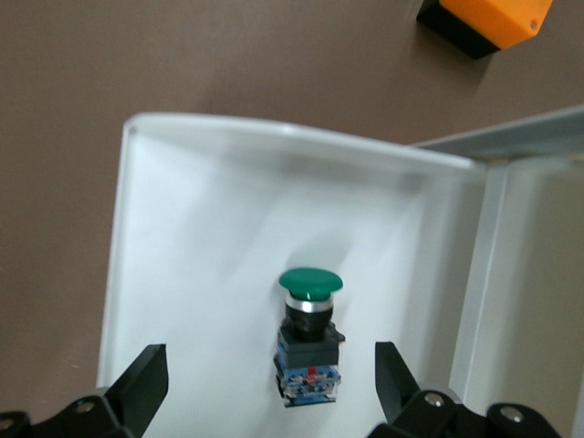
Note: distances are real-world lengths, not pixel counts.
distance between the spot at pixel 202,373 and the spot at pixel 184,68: 228 millimeters
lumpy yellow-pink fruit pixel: not found
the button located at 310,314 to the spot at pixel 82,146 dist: 211 millimeters
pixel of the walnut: no walnut visible
